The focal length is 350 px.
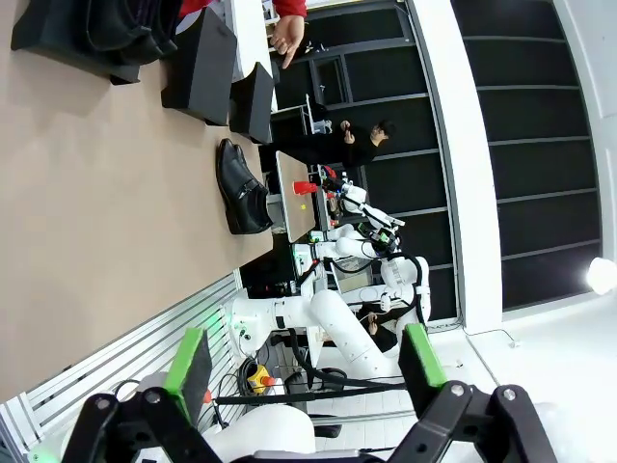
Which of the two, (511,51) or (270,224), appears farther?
(511,51)

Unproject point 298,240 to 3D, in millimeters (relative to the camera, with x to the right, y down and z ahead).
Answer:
(-71, 28, 2548)

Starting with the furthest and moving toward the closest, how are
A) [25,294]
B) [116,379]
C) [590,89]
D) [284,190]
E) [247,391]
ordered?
[590,89], [284,190], [247,391], [116,379], [25,294]

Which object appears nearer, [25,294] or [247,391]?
[25,294]

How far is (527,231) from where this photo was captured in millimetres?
4235

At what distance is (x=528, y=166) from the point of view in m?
4.110

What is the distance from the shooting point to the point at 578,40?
3296mm

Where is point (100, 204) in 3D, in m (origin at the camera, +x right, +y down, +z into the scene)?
(-0.305, -0.047, 0.452)

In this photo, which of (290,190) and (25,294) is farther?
(290,190)

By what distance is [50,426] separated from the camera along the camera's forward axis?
1.238 ft

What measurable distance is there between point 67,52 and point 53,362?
37.6 centimetres

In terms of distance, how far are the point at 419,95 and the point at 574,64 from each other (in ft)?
8.520

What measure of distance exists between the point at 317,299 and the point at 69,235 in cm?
83.8

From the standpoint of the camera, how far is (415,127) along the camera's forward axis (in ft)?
15.589

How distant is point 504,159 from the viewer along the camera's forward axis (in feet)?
13.724

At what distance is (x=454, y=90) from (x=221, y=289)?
4.425 metres

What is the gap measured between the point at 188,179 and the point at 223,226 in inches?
7.63

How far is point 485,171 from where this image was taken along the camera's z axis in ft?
13.925

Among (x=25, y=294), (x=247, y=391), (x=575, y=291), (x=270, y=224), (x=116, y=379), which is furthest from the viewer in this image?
(x=575, y=291)

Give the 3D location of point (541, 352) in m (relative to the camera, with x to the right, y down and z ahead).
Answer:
(2.749, 1.364, 3.322)

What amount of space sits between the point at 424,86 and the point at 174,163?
16.036 feet

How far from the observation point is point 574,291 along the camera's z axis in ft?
13.644

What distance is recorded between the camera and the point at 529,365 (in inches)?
125.37
